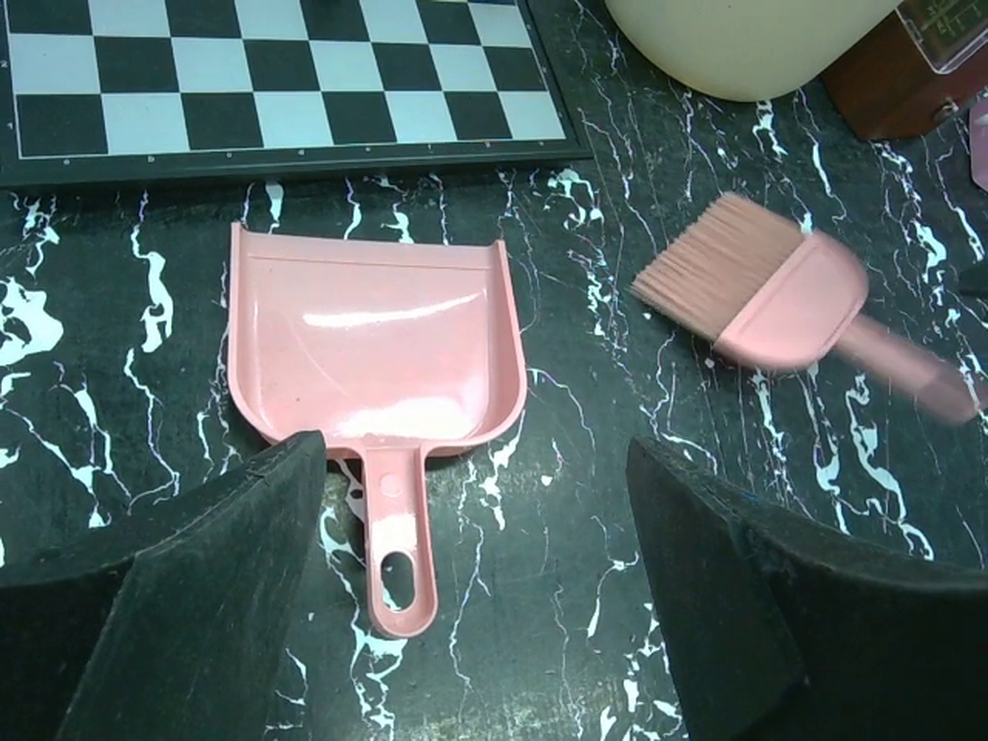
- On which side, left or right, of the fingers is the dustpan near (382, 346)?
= left
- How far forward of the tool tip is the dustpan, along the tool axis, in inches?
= 5.1
